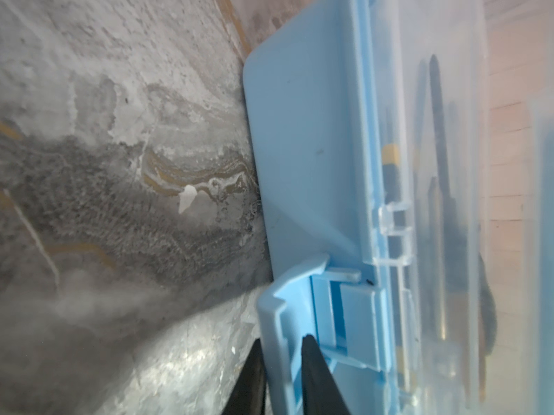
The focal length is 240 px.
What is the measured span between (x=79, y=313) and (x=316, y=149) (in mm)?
104

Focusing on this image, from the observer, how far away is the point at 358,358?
0.314 feet

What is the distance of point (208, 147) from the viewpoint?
119 mm

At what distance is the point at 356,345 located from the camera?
95 mm

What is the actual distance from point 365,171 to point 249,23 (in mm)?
114

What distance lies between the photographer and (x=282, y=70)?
10.8 cm

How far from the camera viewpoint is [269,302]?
0.086 metres

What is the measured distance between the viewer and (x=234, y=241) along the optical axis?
0.128m

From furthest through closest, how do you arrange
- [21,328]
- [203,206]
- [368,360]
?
[203,206] → [368,360] → [21,328]

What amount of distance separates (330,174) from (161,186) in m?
0.071

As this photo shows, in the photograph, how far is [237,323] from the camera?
12.8 centimetres

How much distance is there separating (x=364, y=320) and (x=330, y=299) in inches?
0.62

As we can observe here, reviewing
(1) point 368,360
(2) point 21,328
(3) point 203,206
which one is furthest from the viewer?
(3) point 203,206

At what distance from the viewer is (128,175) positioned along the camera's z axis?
94 mm

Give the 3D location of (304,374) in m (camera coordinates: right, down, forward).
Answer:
(0.009, 0.052, 0.077)

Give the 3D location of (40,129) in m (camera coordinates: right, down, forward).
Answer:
(-0.074, -0.023, 0.077)

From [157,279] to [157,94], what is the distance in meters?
0.073

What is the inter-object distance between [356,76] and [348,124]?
15 mm

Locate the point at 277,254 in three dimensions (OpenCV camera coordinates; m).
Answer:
(0.000, 0.026, 0.135)

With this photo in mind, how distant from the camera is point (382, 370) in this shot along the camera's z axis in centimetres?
9.3

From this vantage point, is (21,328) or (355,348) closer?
(21,328)

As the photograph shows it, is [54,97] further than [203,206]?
No
